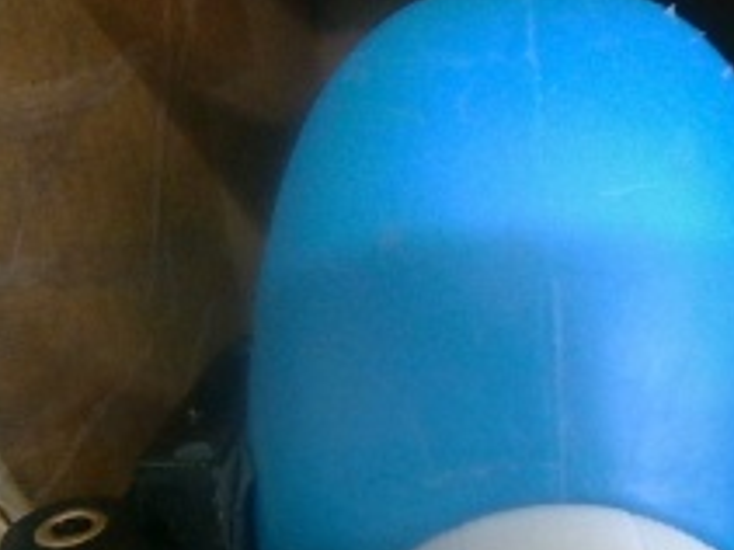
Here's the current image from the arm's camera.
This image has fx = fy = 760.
(1) Is the surface at (168, 252) more than 4.8cm from where the picture was taken? (yes/no)
Solution: yes
(2) Do you think the surface at (29, 388) or the surface at (140, 224) is closer to the camera?
Solution: the surface at (29, 388)
(3) Looking at this photo, what's the depth of the surface at (241, 147)?
Solution: about 13.8cm
(4) Is the surface at (1, 262) less than 5cm out from the lens? (yes/no)
Solution: no
